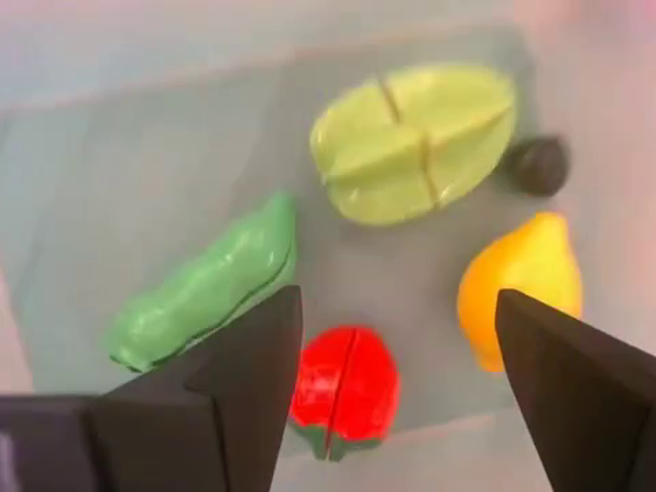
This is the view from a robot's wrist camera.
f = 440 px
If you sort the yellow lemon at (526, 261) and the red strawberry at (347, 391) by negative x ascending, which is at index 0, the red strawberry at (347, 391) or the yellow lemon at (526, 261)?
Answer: the yellow lemon
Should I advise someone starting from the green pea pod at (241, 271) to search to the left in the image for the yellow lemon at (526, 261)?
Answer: no
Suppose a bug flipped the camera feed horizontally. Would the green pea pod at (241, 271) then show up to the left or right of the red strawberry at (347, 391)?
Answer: right
